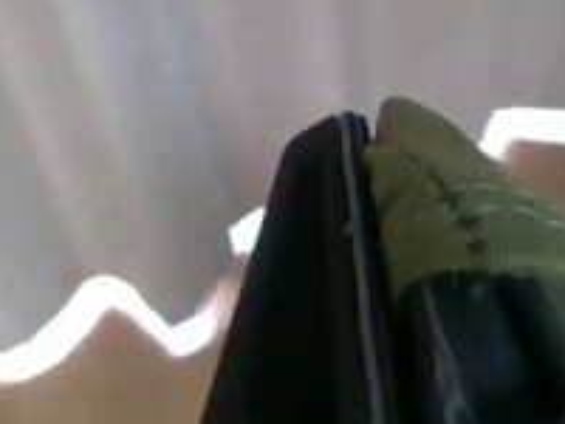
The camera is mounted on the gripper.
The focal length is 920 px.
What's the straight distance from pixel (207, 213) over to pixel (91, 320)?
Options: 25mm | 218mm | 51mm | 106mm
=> 218mm
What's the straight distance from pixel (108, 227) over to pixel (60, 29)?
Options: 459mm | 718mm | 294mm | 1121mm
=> 294mm
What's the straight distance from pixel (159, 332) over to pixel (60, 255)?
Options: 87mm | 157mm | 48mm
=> 157mm
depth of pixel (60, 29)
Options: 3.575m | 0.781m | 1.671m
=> 0.781m
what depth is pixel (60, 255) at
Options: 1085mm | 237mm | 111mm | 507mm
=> 1085mm
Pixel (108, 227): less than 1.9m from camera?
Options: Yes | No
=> Yes
